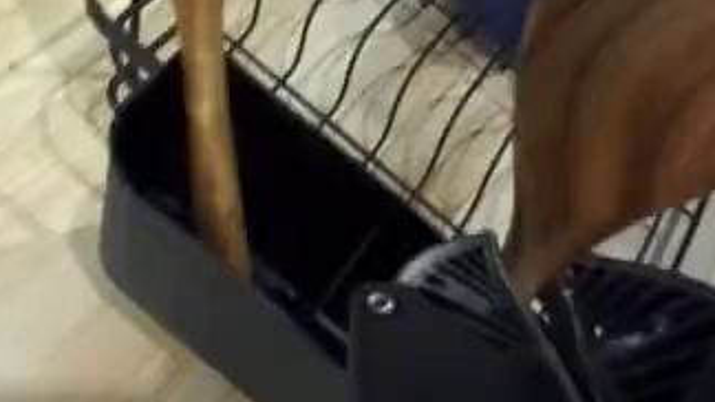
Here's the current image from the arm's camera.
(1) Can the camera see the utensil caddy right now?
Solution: Yep
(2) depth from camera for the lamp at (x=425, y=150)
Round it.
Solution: No lamp visible
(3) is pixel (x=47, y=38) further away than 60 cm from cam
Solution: Nope
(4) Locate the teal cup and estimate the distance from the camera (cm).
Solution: Not in this picture
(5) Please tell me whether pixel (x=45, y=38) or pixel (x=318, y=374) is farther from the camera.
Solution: Pixel (x=45, y=38)
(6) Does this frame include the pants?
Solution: Nope
